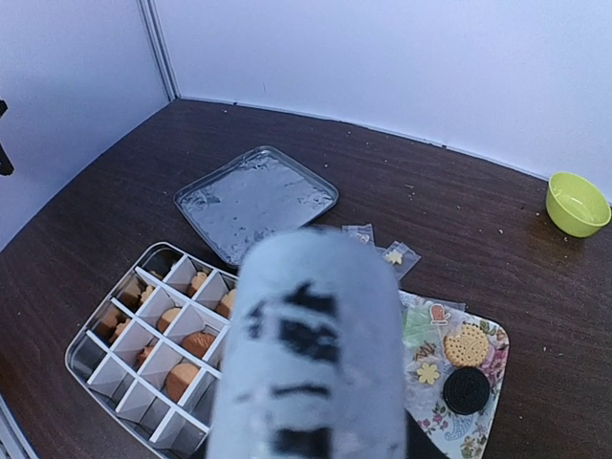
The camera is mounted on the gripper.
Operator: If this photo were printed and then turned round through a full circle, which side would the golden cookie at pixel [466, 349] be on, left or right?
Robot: Right
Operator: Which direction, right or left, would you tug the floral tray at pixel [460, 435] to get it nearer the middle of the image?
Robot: Left
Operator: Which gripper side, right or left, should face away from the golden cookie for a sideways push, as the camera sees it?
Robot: Left
